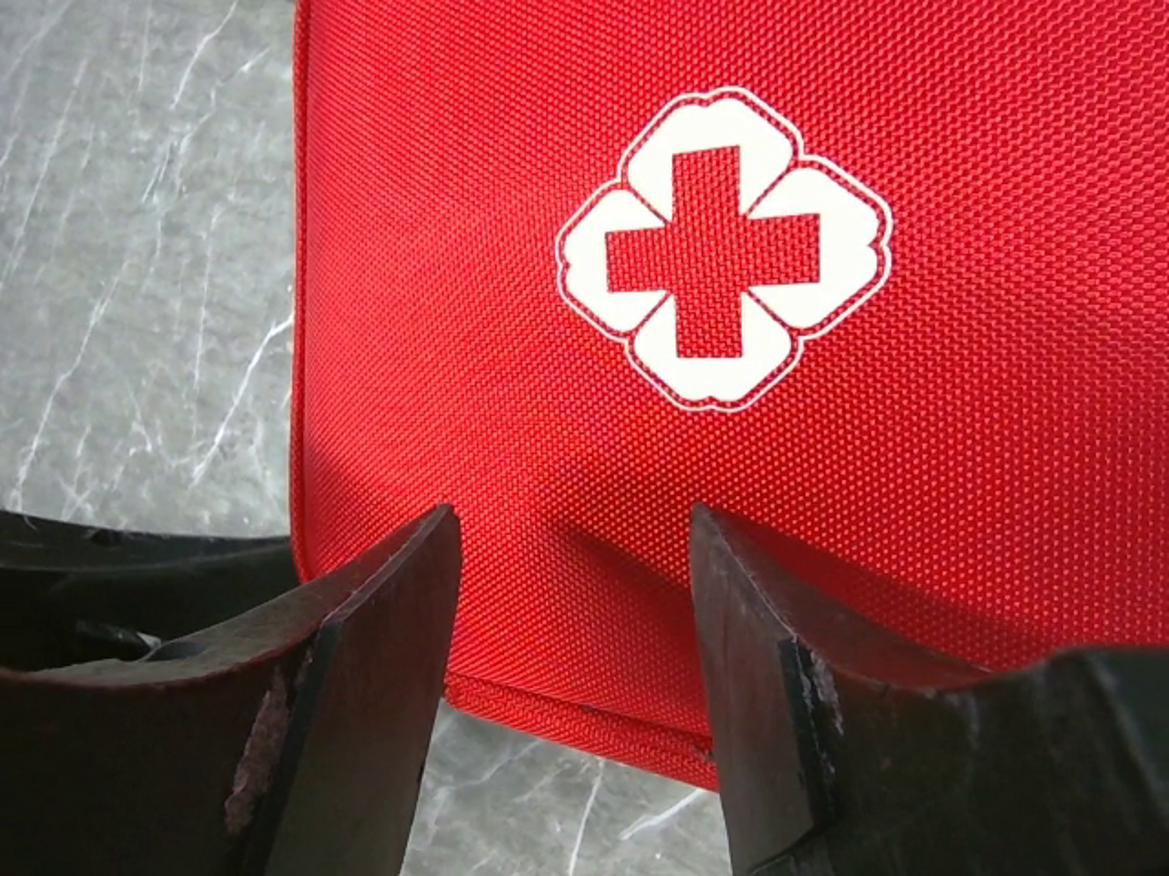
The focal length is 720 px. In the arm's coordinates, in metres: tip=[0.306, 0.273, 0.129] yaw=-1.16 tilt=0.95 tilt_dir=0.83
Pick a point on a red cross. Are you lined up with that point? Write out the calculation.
Red cross: pixel (707, 254)
Going straight down, the gripper lands at: (598, 517)
Error right in the image ≈ 0.027 m
Error up in the image ≈ 0.054 m
Image right, in the arm's axes = (cos(yaw), sin(yaw)) = (cos(-1.16), sin(-1.16)) = (0.399, -0.917)
Image up, in the arm's axes = (-sin(yaw), cos(yaw)) = (0.917, 0.399)
Move = error right * image right + error up * image up = 0.027 * (0.399, -0.917) + 0.054 * (0.917, 0.399) = (0.060, -0.003) m
Target = tip + move = (0.306, 0.273) + (0.060, -0.003) = (0.366, 0.270) m
Length of the move = sqrt(0.060^2 + (-0.003)^2) = 0.060 m
Lined up (within 0.02 m)? 0.060 >= 0.02, so no
